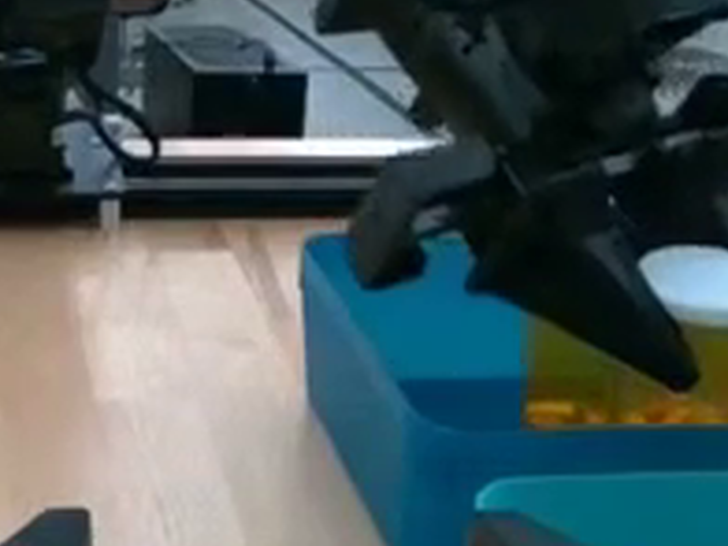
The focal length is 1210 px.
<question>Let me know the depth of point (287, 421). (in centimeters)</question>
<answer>It's about 48.1 centimeters away.</answer>
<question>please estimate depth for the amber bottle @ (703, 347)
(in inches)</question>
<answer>Roughly 16.1 inches.</answer>
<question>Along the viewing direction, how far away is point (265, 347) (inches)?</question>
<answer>21.3 inches from the camera.</answer>
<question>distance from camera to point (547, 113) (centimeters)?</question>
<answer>It's 39.8 centimeters away.</answer>
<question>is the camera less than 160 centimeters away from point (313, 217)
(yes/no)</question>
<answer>yes</answer>
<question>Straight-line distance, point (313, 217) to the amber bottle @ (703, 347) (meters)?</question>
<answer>I get 0.343 meters.</answer>
